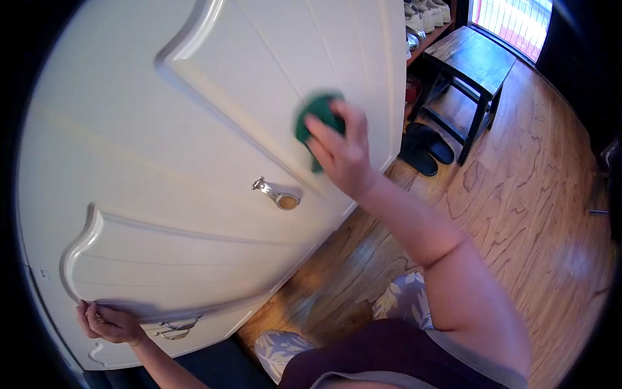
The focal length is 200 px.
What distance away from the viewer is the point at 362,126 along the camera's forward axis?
0.23 metres

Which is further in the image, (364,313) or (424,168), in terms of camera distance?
(424,168)

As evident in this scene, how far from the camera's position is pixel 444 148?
731 millimetres

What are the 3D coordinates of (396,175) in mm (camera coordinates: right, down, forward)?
(318, -84, 787)

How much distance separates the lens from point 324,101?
217 mm

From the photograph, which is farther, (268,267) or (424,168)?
(424,168)

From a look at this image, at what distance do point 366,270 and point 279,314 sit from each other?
0.44m

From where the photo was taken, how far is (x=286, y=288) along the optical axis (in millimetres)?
809

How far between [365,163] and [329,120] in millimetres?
73

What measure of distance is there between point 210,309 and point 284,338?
245mm

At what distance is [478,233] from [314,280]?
0.73 meters

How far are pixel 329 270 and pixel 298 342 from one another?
355mm

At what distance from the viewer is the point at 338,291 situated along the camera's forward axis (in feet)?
2.44

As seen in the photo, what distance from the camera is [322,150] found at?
24.9cm

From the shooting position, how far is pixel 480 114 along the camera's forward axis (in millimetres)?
465

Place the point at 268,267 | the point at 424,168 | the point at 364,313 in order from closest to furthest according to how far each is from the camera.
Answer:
the point at 268,267, the point at 364,313, the point at 424,168

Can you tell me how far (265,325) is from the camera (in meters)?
0.76

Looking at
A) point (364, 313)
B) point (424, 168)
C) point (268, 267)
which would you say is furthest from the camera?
point (424, 168)

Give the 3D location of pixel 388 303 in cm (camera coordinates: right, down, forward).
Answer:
(15.1, 23.9, 37.9)

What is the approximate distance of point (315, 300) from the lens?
0.76m

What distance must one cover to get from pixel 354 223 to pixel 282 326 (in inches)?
22.51

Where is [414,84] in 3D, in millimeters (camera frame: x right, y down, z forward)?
(408, -483, 700)
